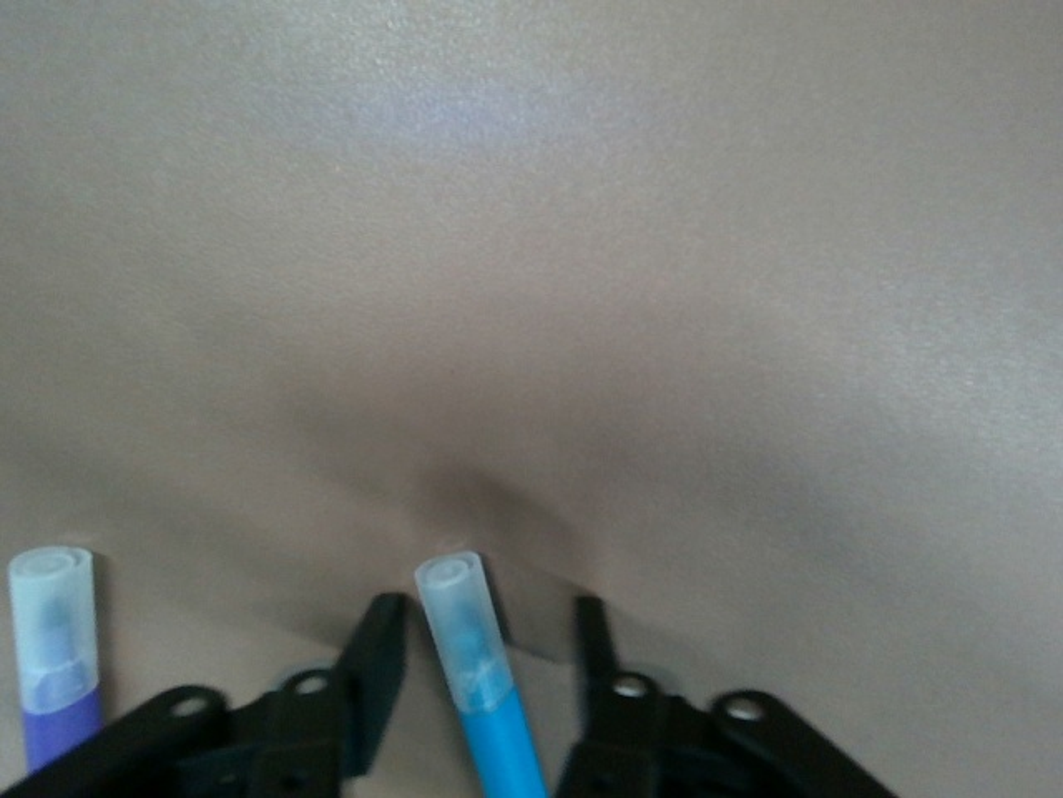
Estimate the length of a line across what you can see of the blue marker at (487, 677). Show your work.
Actual span ≈ 1.5 cm
Edge pixels: (449, 688), (510, 672)
Span in pixels = √((510 − 449)² + (688 − 672)²) = 63 px
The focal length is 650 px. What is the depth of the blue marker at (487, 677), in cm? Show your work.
Depth = focal length × actual span ÷ span in pixels = 650 × 1.5 ÷ 63 = 15.5 cm
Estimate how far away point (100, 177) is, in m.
0.13
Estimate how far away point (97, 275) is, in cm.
13.7
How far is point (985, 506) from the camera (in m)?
0.15
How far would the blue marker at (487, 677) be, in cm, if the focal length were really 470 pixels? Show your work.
Depth = focal length × actual span ÷ span in pixels = 470 × 1.5 ÷ 63 = 11.2 cm
